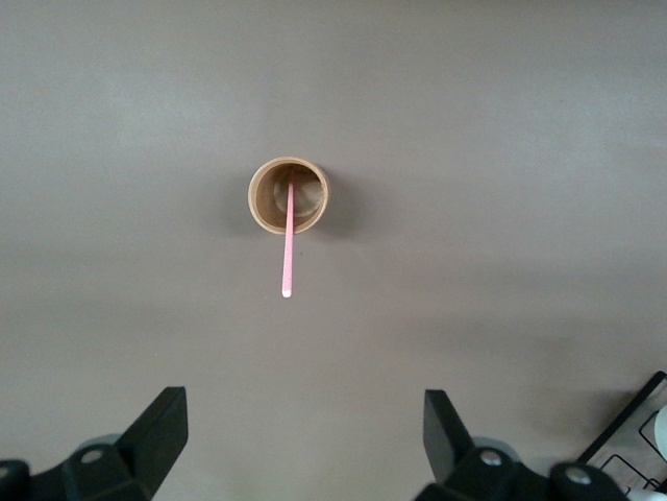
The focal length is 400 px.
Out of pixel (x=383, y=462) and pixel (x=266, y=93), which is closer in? Pixel (x=266, y=93) is closer to the camera.
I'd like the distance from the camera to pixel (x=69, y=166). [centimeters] Looks like 53.7 centimetres.
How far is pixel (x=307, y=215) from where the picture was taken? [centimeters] Somewhere near 52.6 centimetres.
